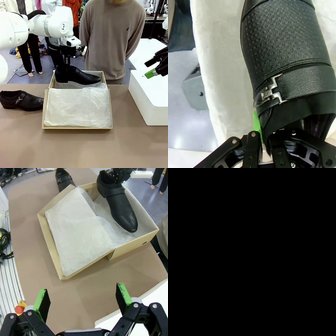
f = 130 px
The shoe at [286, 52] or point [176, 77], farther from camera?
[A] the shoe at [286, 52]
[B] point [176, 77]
[B]
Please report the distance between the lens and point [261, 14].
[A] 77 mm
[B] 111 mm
[B]
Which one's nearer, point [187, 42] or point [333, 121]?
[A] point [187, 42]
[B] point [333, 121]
[B]
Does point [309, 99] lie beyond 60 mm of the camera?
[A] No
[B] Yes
[B]
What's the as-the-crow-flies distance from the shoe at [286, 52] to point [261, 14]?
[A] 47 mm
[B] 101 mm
[A]
